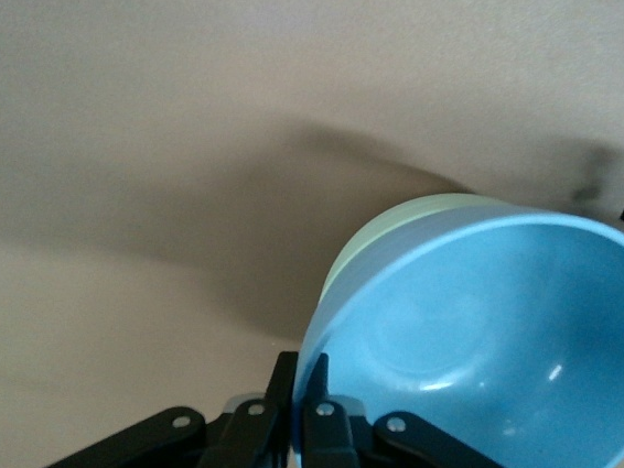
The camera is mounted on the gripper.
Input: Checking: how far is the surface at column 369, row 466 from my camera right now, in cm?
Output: 10.8 cm
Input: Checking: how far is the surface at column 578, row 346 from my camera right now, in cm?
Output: 16.5 cm
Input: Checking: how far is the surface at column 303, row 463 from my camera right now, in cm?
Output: 9.1 cm
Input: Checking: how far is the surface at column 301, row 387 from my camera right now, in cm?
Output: 12.9 cm
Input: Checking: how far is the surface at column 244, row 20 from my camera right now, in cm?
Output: 18.8 cm
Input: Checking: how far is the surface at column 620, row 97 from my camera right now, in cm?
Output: 20.3 cm
